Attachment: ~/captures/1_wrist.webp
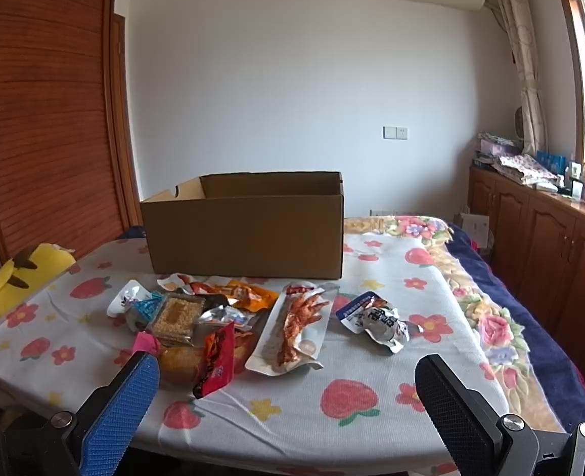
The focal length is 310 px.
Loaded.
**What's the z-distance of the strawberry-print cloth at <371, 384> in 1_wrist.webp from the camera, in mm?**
around 245 mm

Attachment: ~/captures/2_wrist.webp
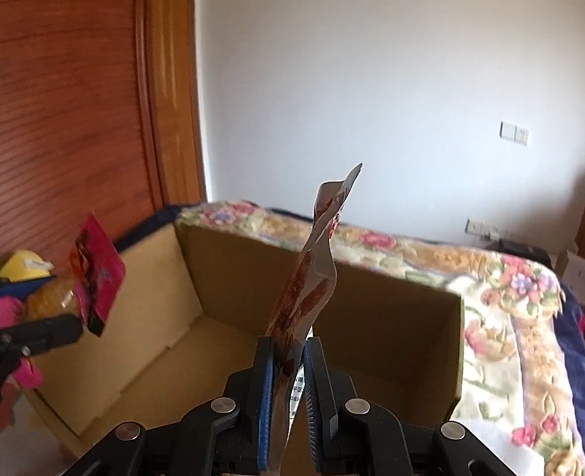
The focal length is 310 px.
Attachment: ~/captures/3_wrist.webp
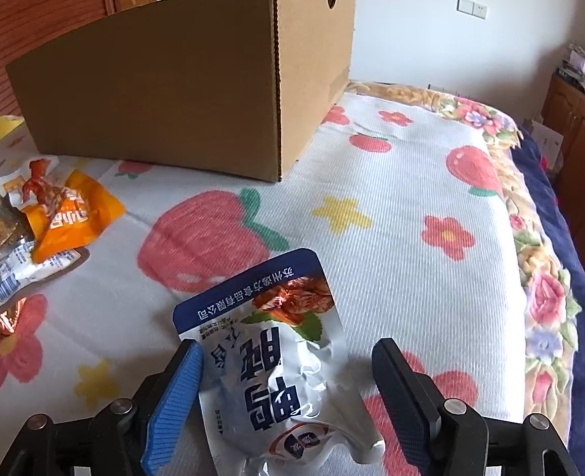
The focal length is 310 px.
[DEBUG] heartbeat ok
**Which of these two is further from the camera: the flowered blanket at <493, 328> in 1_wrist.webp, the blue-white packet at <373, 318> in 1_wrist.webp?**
the flowered blanket

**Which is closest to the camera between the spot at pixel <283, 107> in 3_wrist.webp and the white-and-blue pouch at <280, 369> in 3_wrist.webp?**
the white-and-blue pouch at <280, 369> in 3_wrist.webp

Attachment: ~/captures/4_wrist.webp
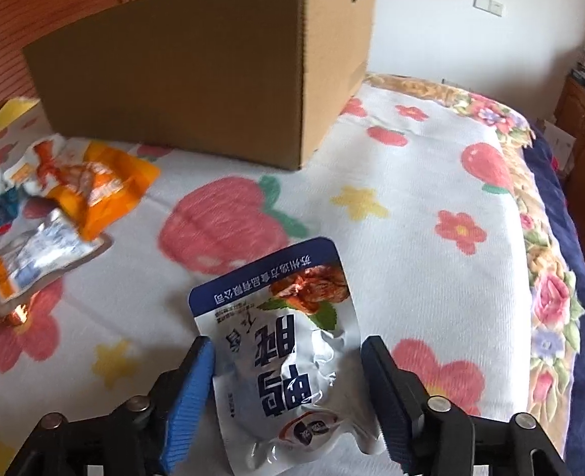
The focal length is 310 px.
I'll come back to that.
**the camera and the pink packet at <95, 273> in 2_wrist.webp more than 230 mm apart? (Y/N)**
N

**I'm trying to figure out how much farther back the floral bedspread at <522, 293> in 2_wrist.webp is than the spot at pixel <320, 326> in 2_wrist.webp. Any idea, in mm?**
around 471 mm

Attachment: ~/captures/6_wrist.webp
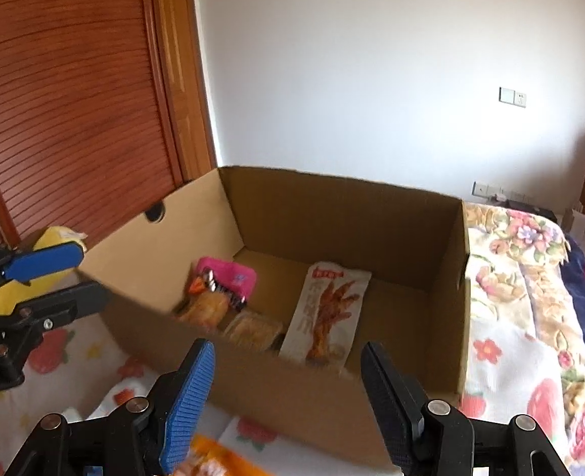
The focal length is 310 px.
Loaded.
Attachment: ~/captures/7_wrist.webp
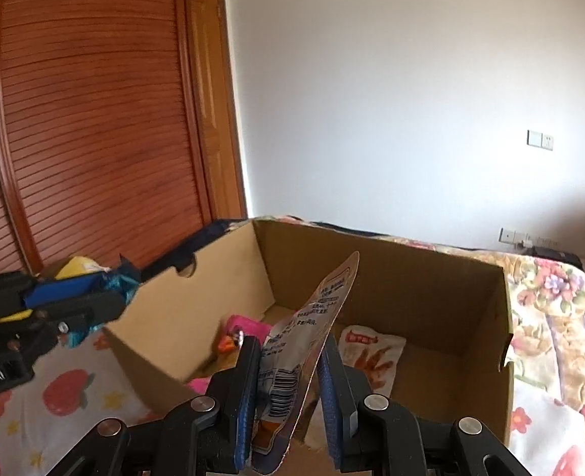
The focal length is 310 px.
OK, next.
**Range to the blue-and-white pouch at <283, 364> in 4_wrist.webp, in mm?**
around 96 mm

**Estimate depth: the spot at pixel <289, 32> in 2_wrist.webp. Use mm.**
around 1522 mm

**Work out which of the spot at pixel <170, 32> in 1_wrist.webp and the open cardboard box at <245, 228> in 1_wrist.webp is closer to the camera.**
the open cardboard box at <245, 228> in 1_wrist.webp

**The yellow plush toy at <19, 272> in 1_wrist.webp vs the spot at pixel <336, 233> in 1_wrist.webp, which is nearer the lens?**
the spot at pixel <336, 233> in 1_wrist.webp

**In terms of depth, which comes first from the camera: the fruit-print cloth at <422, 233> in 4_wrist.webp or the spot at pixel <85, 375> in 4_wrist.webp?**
the spot at pixel <85, 375> in 4_wrist.webp

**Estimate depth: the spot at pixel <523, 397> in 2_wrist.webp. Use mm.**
around 469 mm

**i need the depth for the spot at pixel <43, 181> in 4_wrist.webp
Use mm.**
around 184 mm

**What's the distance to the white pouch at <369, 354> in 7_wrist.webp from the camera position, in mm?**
around 303 mm

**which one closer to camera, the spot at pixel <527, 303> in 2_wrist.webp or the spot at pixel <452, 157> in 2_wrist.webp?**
the spot at pixel <527, 303> in 2_wrist.webp

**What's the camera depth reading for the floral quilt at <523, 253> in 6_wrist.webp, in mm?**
around 784 mm

